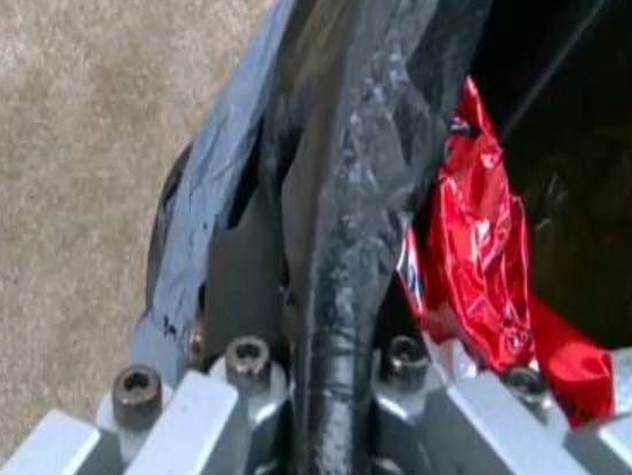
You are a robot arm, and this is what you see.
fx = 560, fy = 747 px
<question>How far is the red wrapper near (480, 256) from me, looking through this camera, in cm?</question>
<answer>12.9 cm.</answer>
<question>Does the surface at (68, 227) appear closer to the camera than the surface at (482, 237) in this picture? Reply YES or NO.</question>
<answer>NO.</answer>
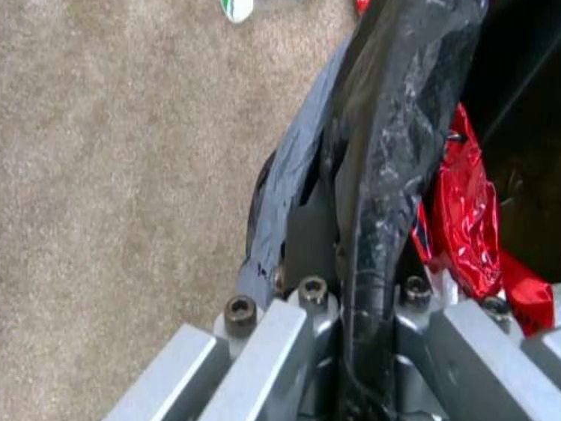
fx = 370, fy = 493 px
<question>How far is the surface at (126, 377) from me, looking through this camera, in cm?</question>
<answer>32.6 cm.</answer>
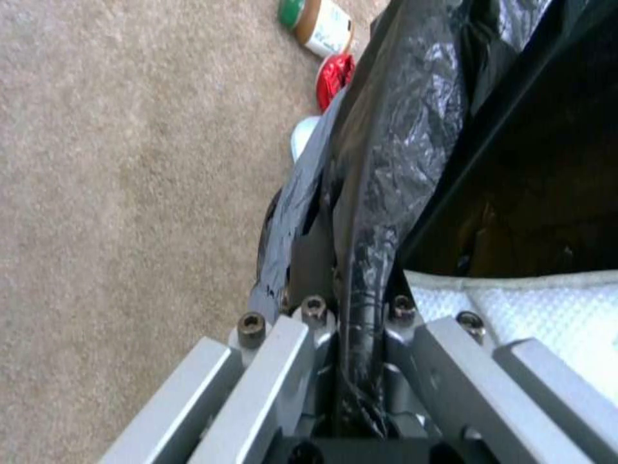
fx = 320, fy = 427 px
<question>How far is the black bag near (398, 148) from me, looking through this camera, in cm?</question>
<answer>10.2 cm.</answer>
